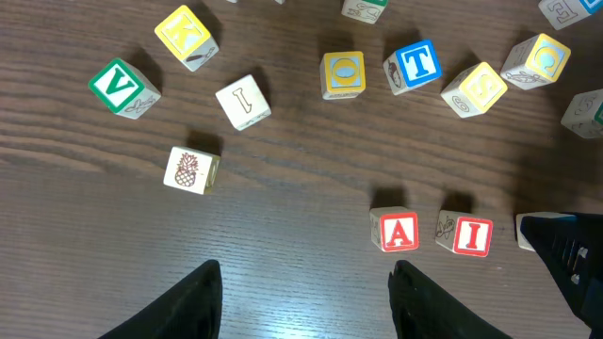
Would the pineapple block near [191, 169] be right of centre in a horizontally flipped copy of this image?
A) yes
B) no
A
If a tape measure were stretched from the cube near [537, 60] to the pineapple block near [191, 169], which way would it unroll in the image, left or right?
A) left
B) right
A
